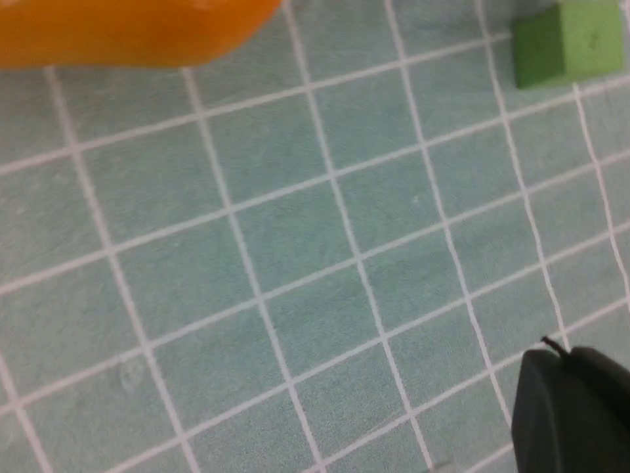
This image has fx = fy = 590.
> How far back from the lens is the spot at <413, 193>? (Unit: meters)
~0.278 m.
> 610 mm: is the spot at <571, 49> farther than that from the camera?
No.
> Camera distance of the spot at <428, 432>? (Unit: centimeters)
~27.7 cm.
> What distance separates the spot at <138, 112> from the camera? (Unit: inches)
~9.3 in.
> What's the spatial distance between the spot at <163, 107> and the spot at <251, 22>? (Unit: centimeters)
~5.5 cm.
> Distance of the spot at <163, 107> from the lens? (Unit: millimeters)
~239 mm.
